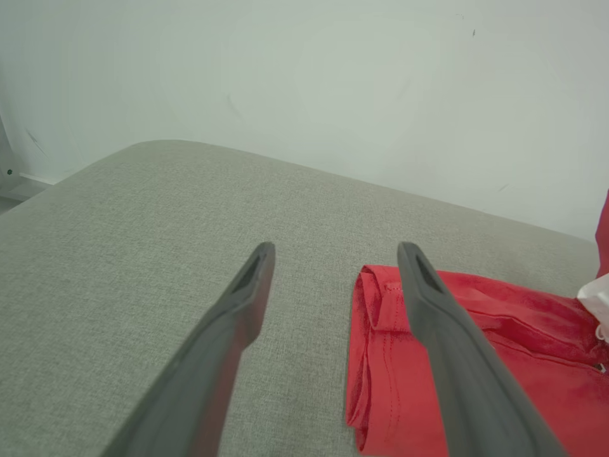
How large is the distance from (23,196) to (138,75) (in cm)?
37.7

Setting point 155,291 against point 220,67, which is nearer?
point 155,291

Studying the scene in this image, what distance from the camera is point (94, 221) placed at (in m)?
0.284

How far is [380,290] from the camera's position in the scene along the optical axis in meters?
0.225

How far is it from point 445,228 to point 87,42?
2.279ft

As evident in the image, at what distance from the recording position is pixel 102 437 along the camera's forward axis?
0.523ft

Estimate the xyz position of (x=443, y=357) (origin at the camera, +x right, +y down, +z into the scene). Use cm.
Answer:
(3.1, 2.9, 6.7)

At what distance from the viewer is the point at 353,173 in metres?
0.619

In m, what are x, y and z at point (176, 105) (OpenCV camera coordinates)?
(-0.246, -0.238, 0.605)

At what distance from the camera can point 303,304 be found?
234 mm

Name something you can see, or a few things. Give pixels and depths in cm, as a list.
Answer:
- garment (553,393): 20.3 cm

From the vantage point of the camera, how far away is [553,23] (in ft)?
1.418

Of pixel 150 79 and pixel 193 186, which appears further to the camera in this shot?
pixel 150 79

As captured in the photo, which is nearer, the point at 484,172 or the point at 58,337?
the point at 58,337

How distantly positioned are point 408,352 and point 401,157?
45.8 centimetres

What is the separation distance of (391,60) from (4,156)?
2.671 feet

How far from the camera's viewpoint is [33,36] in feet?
1.893

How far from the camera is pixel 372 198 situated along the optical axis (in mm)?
397
